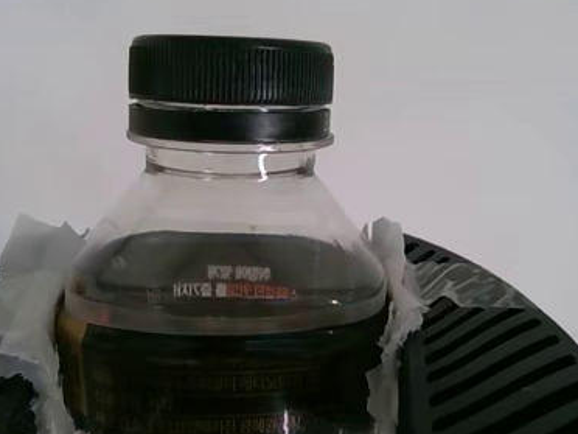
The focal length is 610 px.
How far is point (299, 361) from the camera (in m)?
0.091
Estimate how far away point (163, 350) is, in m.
0.089
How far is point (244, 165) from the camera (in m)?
0.103
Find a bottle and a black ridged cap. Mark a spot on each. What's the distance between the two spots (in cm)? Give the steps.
Bottle: pixel (224, 313), depth ≈ 9.1 cm
Black ridged cap: pixel (219, 75), depth ≈ 9.6 cm
Gap across the image ≈ 3.7 cm
Depth gap = 9.6 - 9.1 = 0.5 cm
Distance = √(gap across the image² + depth gap²) = √(3.7² + 0.5²) = 3.7 cm
